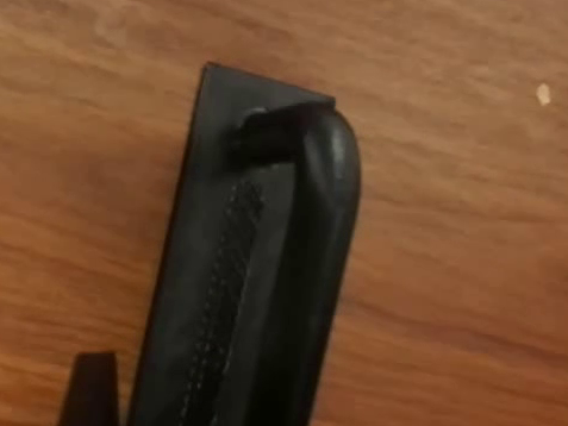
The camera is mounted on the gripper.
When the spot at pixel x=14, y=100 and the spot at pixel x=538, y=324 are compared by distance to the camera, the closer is the spot at pixel x=14, y=100.
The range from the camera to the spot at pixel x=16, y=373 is 7.8 inches.
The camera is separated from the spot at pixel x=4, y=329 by 7.8 inches.
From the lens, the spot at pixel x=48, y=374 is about 7.9 inches away.
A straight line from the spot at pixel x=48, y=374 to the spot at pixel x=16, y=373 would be 0.3 inches long.
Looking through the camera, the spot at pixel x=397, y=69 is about 9.1 inches away.
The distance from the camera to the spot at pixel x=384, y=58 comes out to 9.0 inches.
